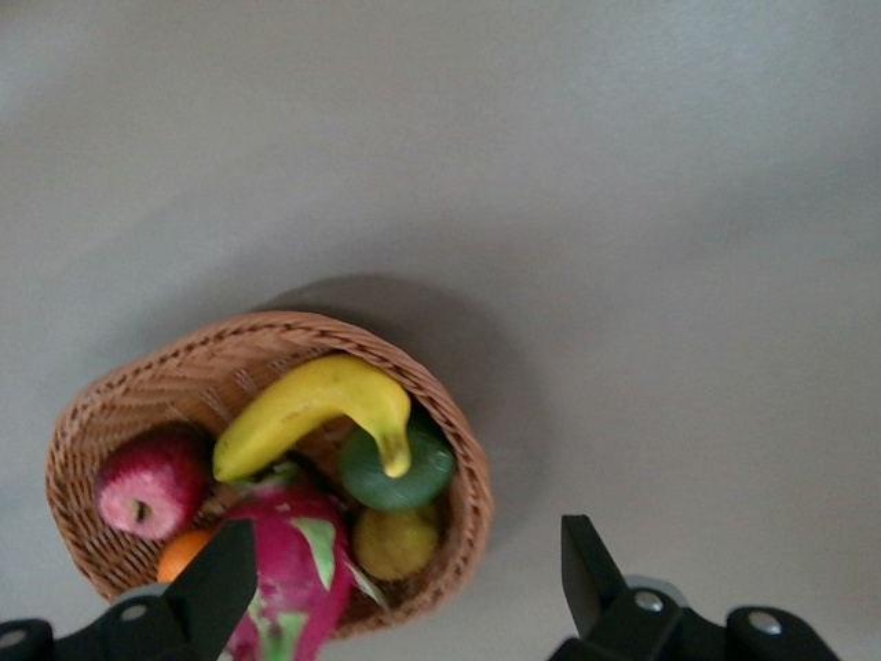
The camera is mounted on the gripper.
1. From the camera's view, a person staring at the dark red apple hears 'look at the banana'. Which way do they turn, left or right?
right
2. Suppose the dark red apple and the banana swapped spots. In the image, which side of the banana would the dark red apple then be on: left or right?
right
